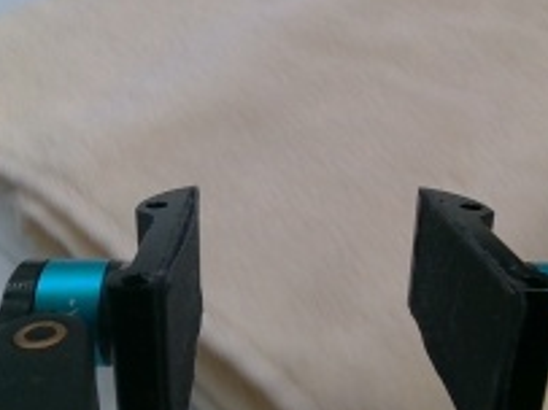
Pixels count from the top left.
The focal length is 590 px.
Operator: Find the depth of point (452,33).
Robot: Roughly 26.9 cm.
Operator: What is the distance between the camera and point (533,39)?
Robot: Roughly 27.7 cm.
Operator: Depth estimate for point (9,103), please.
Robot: Roughly 19.8 cm.
